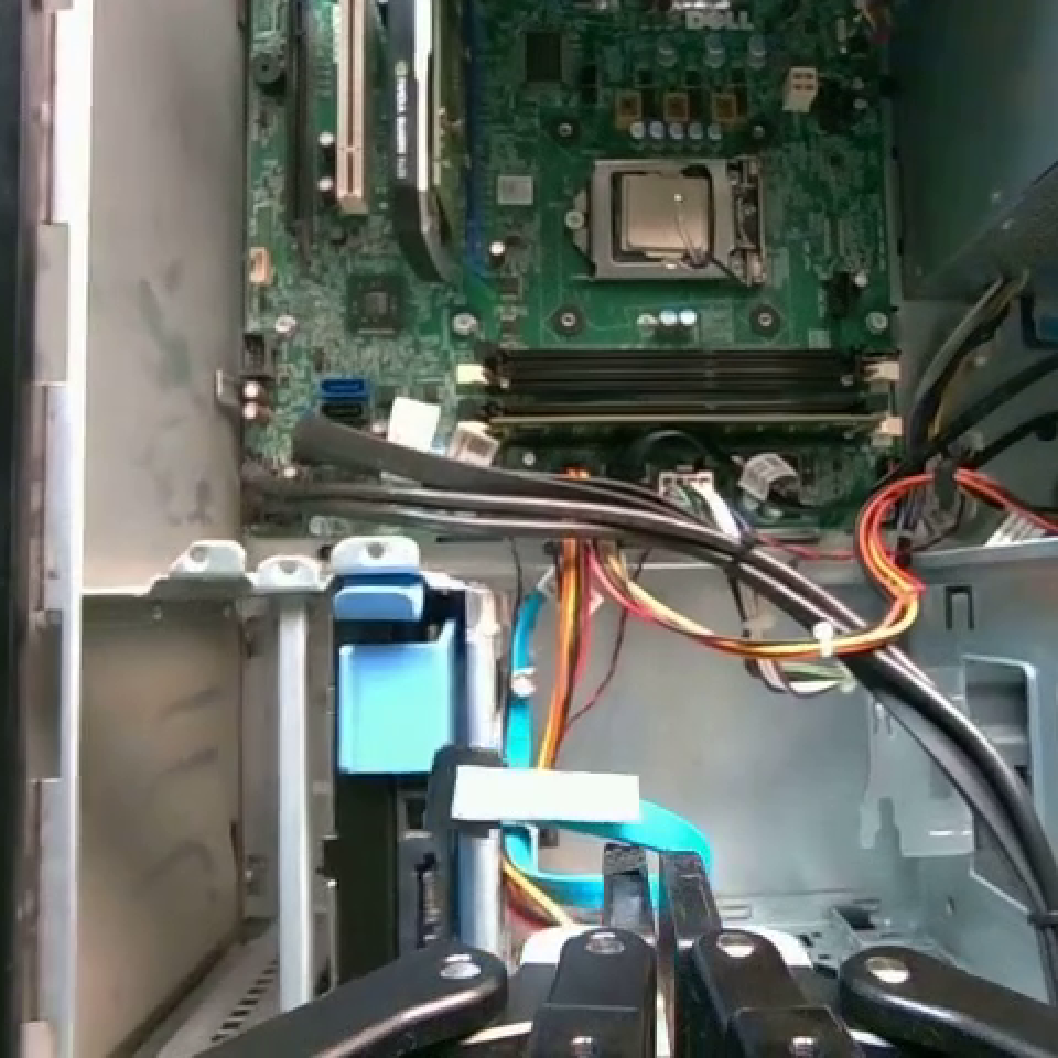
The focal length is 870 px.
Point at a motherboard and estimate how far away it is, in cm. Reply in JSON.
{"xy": [563, 232], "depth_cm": 33.9}
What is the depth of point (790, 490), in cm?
32.9
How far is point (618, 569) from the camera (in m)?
0.270
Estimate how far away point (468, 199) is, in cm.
32.3
